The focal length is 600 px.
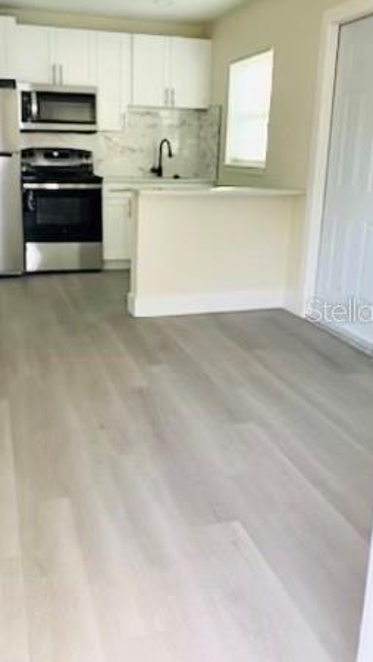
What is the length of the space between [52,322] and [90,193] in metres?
1.90

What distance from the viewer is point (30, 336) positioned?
3857mm

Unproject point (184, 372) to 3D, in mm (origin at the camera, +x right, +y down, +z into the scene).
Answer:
(-13, 230, 3374)

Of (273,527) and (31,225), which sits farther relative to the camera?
(31,225)

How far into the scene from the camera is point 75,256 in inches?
226

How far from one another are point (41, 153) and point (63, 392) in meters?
3.49

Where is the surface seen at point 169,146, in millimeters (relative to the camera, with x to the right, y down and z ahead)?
(-181, -1982, 6355)

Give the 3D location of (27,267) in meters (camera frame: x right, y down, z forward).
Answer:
(-1.51, -0.60, 5.61)

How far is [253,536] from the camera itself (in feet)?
6.58

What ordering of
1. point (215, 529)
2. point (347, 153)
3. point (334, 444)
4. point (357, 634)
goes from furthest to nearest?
point (347, 153), point (334, 444), point (215, 529), point (357, 634)

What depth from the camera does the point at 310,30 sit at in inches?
164

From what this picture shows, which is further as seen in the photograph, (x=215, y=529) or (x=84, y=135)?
(x=84, y=135)

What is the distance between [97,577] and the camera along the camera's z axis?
5.81 feet

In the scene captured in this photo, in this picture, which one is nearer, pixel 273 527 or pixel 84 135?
pixel 273 527

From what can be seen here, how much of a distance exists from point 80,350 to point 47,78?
10.6 ft

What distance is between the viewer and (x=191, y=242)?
4.41 meters

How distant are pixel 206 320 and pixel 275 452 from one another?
6.40 feet

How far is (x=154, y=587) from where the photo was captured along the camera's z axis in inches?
68.6

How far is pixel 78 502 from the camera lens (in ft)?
7.01

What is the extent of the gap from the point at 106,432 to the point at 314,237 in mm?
2437

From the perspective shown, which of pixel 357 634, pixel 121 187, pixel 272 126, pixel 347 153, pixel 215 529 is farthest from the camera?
pixel 121 187

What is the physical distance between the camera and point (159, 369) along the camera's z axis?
11.1 ft

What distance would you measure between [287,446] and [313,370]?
1.00 meters
